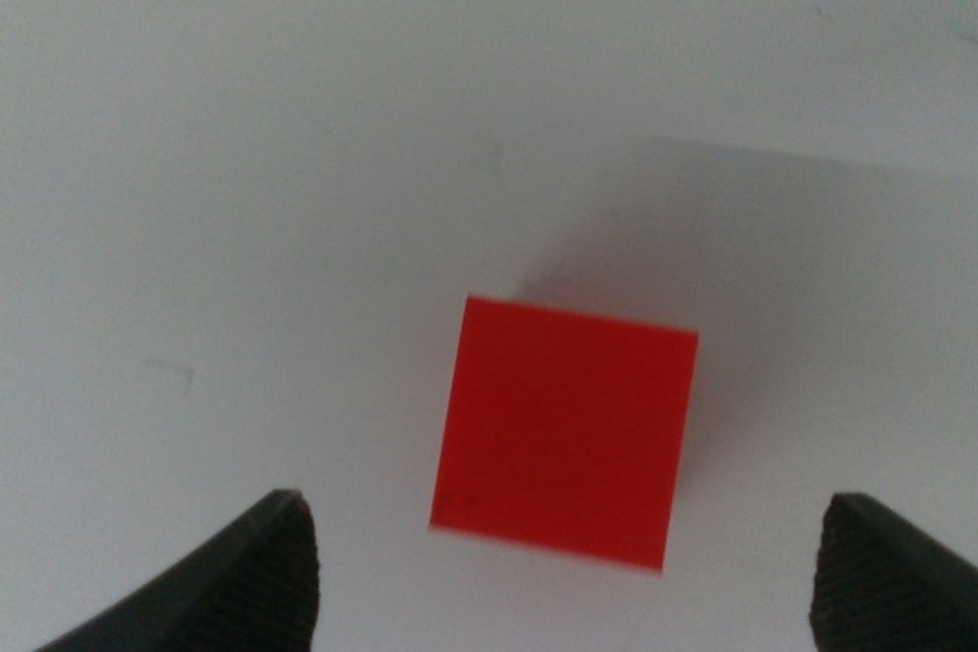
[request] Grasp planning: width of the red cube?
Options: 9.1 centimetres | 4.8 centimetres | 17.1 centimetres
[reply] 4.8 centimetres
[request] distance camera the red cube
Options: 16.9 centimetres | 23.9 centimetres
[reply] 16.9 centimetres
